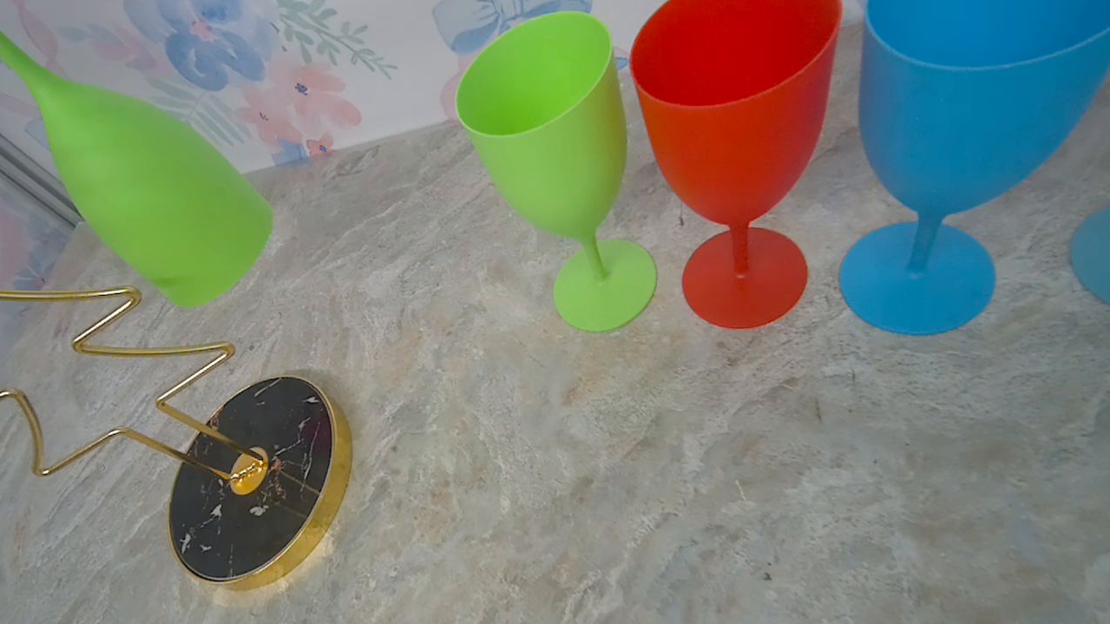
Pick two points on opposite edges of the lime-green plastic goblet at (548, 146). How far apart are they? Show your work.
Real size ≈ 18.4 cm
Endpoints: (524, 23), (584, 330)
Size in pixels = √((584 - 524)² + (330 - 23)²) = 313 px
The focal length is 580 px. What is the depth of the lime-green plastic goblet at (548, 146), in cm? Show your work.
Distance from the camera = focal length · real size / size in pixels = 580 · 18.4 / 313 = 34.1 cm
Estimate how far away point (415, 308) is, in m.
0.484
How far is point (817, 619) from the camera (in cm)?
28.4
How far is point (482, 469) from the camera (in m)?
0.391
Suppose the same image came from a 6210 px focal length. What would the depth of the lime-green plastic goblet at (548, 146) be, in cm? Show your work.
Distance from the camera = focal length · real size / size in pixels = 6210 · 18.4 / 313 = 365.1 cm
